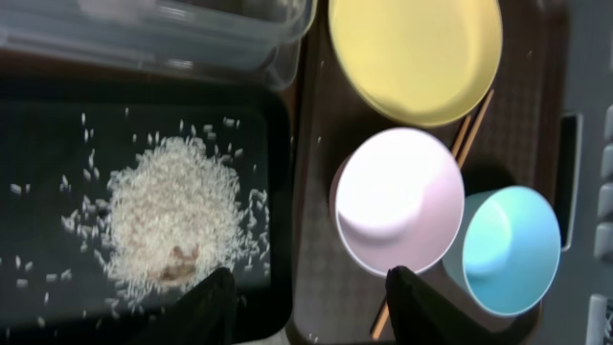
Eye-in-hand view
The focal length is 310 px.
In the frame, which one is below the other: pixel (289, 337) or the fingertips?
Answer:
Pixel (289, 337).
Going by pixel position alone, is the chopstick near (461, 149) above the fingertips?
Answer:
Yes.
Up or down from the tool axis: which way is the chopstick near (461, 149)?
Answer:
Down.
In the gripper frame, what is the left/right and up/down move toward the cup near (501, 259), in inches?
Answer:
Right: 8.2 in and down: 6.2 in.
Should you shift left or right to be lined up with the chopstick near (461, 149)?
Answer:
Right.
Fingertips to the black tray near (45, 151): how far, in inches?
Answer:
8.8 in.
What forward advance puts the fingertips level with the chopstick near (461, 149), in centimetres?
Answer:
22.8 cm.
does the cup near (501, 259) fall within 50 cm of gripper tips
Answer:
Yes.
